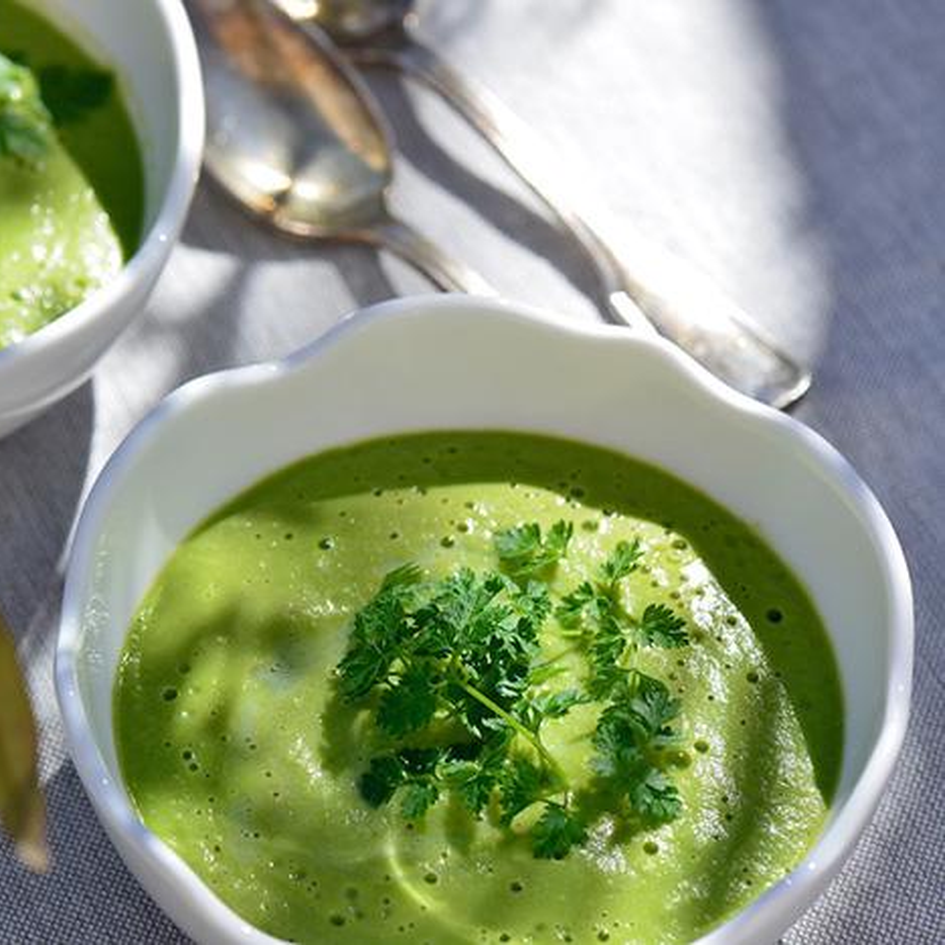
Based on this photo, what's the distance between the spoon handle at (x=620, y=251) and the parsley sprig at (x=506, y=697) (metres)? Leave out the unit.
0.126
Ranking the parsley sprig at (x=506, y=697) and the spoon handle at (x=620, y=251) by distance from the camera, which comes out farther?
spoon handle
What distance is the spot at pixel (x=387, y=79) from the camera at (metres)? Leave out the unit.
0.622
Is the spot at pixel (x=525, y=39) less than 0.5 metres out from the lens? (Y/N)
N
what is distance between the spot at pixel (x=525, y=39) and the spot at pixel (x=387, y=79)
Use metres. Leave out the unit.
0.029
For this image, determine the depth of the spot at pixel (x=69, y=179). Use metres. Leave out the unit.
0.577
